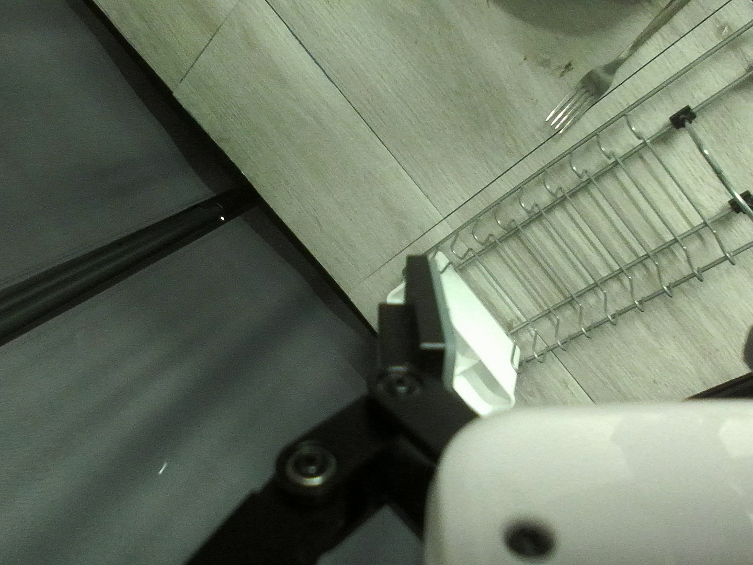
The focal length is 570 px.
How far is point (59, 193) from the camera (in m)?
0.561
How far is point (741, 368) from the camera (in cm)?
54.2
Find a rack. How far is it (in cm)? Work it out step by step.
Position in the image: (585, 244)
Endpoints: (612, 118), (716, 266)
Span in the image = sqrt((716 - 612)^2 + (266 - 118)^2) = 181 px
Actual span: about 16.5 cm
Depth = focal length * actual span / span in the image = 570 * 16.5 / 181 = 52.0 cm
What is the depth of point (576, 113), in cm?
50.8
